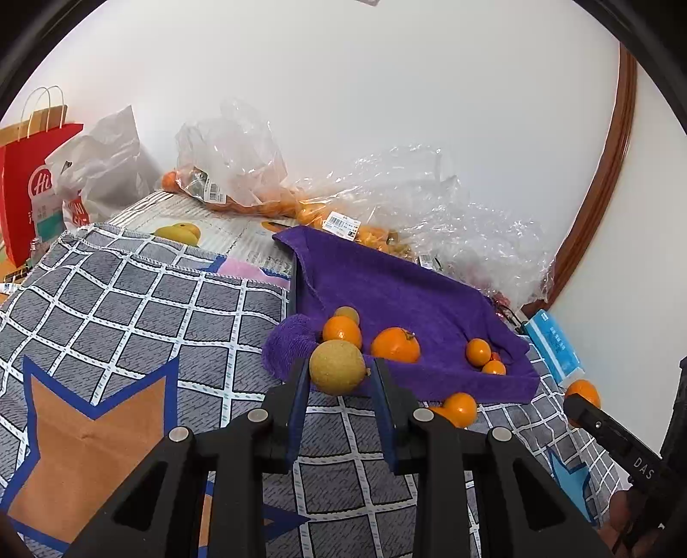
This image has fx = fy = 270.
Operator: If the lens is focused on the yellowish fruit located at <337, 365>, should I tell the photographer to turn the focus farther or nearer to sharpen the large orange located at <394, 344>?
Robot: farther
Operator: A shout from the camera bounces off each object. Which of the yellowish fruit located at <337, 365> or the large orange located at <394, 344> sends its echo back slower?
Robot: the large orange
